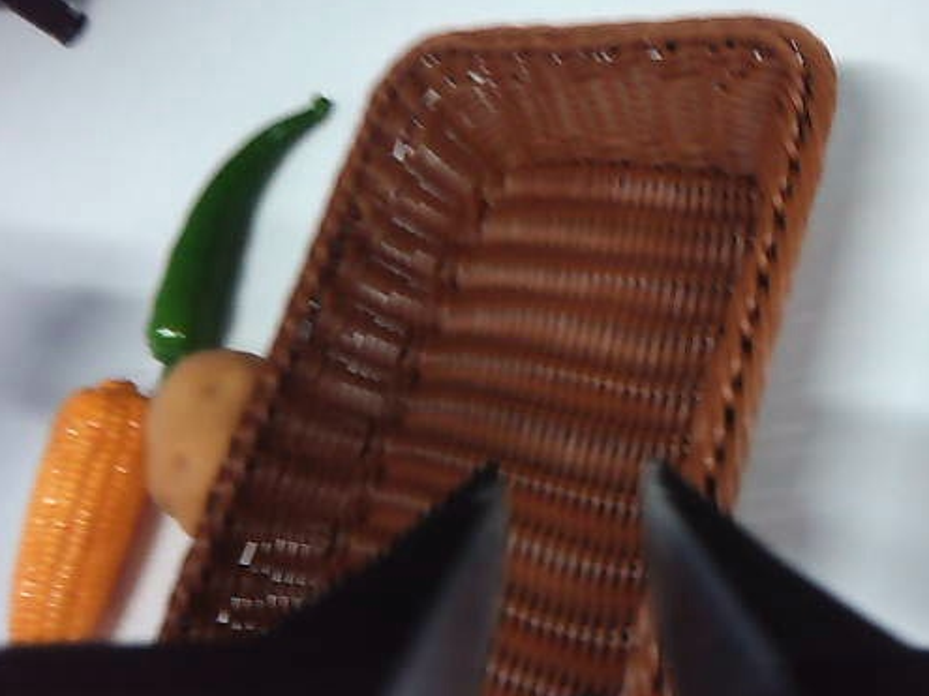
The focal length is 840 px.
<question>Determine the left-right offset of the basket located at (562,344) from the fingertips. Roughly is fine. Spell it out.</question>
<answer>left six millimetres</answer>
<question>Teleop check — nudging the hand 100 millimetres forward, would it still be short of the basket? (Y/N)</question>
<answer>Y</answer>
